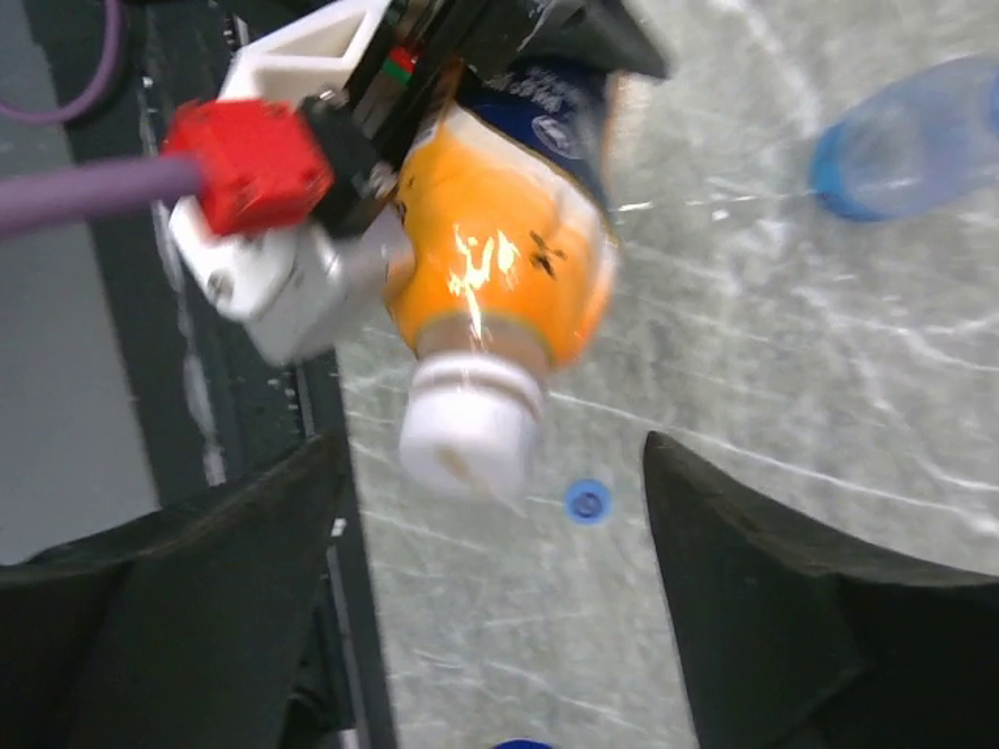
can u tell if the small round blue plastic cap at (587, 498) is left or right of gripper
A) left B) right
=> B) right
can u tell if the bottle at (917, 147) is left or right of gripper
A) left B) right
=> B) right
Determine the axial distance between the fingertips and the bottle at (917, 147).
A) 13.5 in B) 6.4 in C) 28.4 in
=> B) 6.4 in
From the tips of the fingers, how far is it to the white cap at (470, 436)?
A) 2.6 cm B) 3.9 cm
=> A) 2.6 cm
